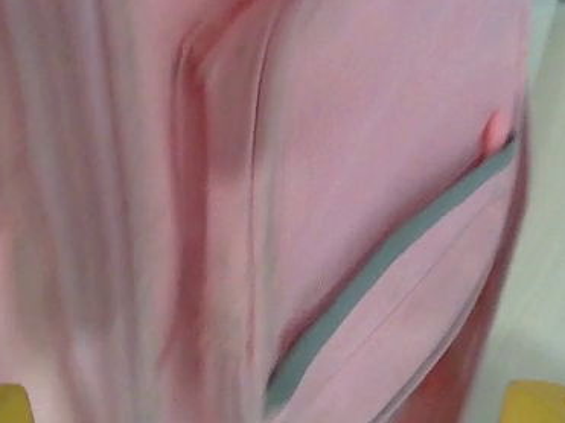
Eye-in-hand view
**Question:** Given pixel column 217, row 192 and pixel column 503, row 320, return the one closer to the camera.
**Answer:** Pixel column 217, row 192 is nearer the lens.

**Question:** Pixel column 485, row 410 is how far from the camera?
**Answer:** That's 25.9 inches.

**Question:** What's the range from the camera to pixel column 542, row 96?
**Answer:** Close to 25.9 inches.

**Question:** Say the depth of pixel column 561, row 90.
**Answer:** About 25.6 inches from the camera.

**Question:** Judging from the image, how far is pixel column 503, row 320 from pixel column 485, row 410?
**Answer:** Roughly 3.9 inches.

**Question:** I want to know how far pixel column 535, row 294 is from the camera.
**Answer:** About 25.3 inches.

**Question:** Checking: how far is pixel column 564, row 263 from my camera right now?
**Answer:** 25.0 inches.

